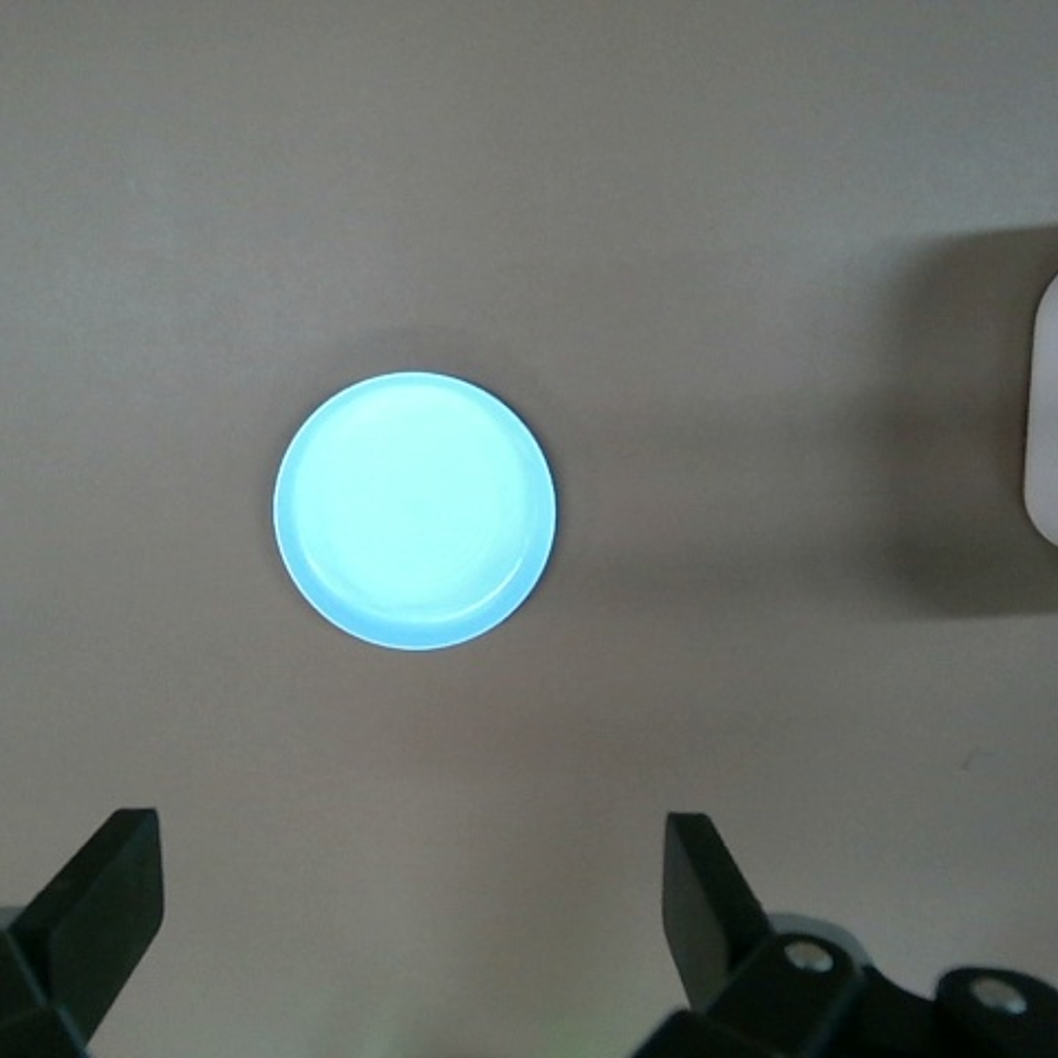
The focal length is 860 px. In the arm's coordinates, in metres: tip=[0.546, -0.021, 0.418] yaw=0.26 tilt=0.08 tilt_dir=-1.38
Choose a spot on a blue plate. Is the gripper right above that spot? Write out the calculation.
Blue plate: at (417, 514)
Going straight down, the gripper lands at: (453, 523)
Offset right in the picture ≈ -0.024 m
Offset up in the picture ≈ 0.007 m
Picture right, in the arm's axes = (cos(yaw), sin(yaw)) = (cos(0.26), sin(0.26)) = (0.966, 0.257)
Picture up, in the arm's axes = (-sin(yaw), cos(yaw)) = (-0.257, 0.966)
Move = offset right × picture right + offset up × picture up = -0.024 × (0.966, 0.257) + 0.007 × (-0.257, 0.966) = (-0.025, 0.001) m
Goal = tip + move = (0.546, -0.021) + (-0.025, 0.001) = (0.521, -0.020) m
Distance to move = √((-0.025)² + 0.001²) = 0.025 m
Lined up (within 0.02 m)? 0.025 ≥ 0.02, so no
